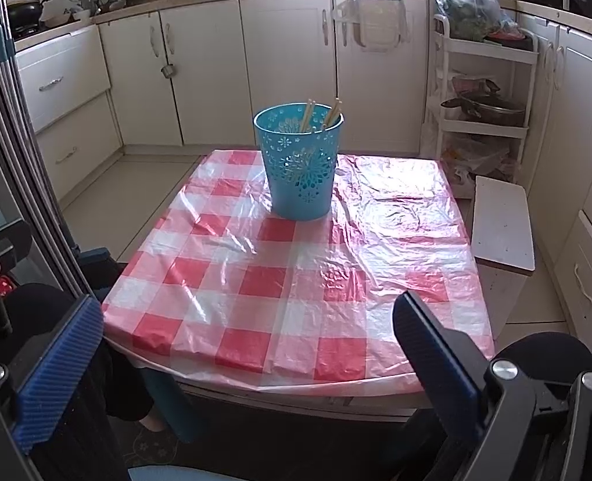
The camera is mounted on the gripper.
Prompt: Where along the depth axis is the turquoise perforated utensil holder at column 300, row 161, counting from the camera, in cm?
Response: Somewhere near 50.3 cm.

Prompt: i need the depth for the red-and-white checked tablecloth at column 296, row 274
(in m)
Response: It's about 0.489 m away.

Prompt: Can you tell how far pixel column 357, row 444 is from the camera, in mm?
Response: Depth: 692 mm.

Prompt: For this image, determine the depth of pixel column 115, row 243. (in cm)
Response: Its depth is about 120.6 cm.

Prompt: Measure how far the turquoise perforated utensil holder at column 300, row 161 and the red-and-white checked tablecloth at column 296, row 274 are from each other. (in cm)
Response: That's roughly 16.0 cm.

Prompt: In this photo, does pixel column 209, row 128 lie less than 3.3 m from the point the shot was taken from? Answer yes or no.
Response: yes

